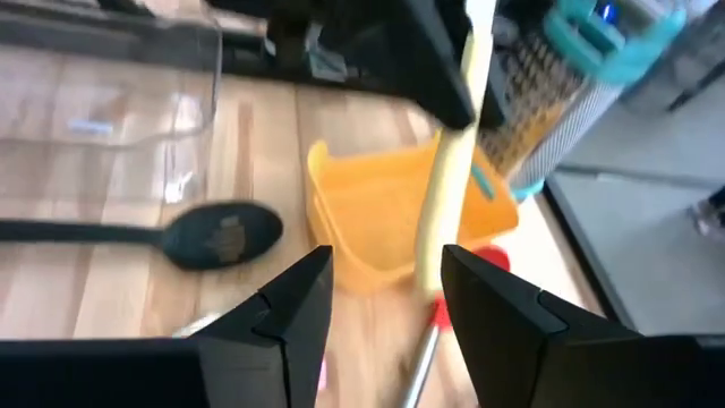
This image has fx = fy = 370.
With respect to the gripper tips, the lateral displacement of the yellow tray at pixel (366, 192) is 0.6 centimeters to the left.
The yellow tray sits 42.3 centimeters from the camera.
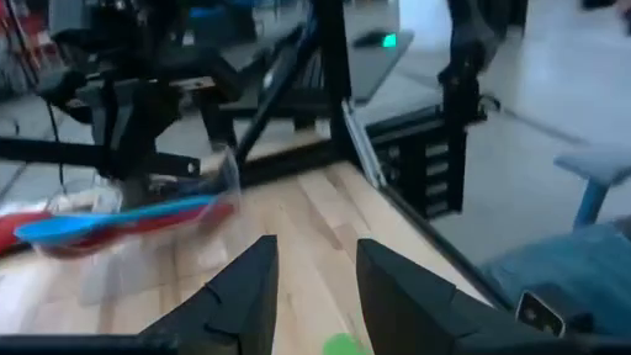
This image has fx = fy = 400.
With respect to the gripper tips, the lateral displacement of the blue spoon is 25.3 centimeters to the left.
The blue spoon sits 43.9 centimeters from the camera.
